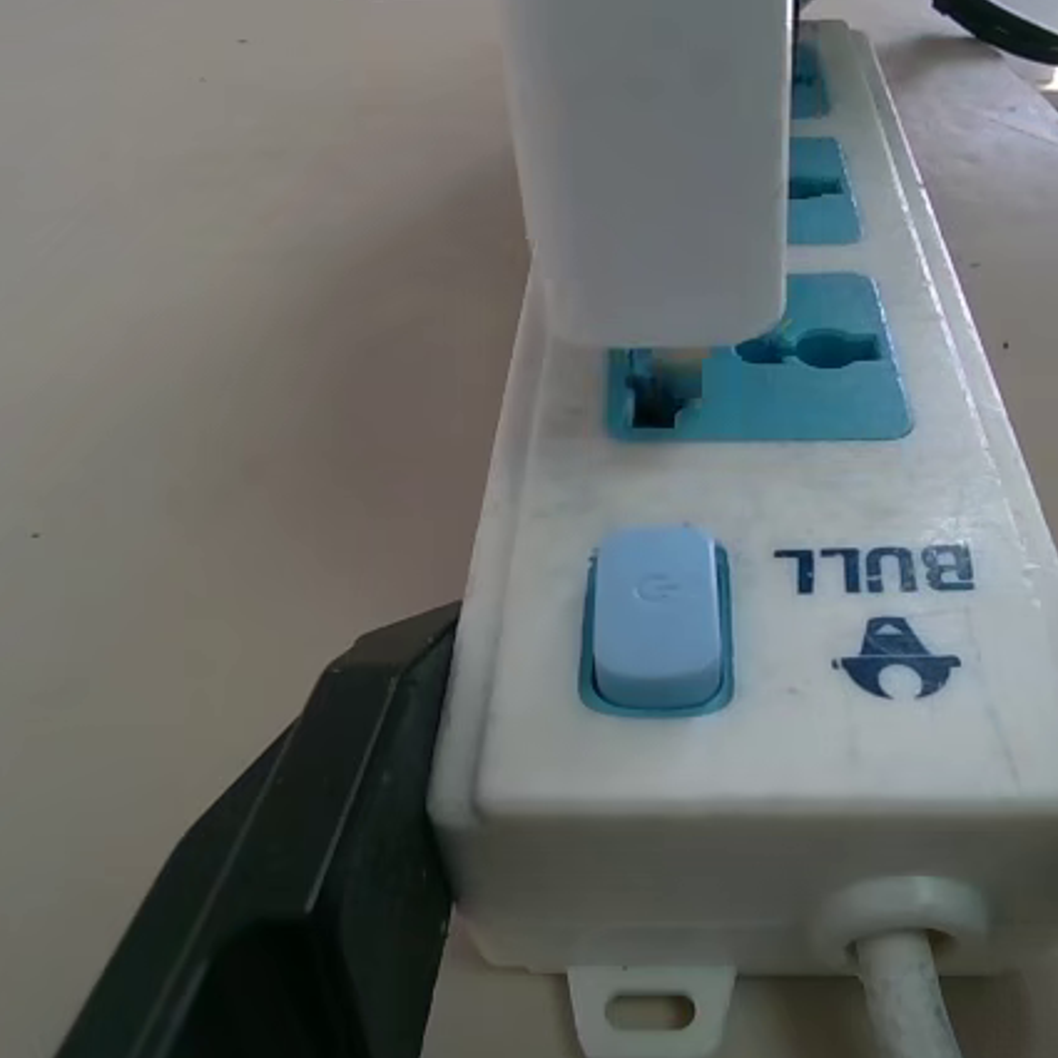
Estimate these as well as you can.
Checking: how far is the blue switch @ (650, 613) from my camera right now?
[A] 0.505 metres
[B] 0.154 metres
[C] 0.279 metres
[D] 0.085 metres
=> D
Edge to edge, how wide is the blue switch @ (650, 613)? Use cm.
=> 1.3 centimetres
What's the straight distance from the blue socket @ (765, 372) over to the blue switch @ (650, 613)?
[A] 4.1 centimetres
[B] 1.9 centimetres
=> A
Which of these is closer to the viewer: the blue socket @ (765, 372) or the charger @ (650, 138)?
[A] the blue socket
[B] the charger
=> B
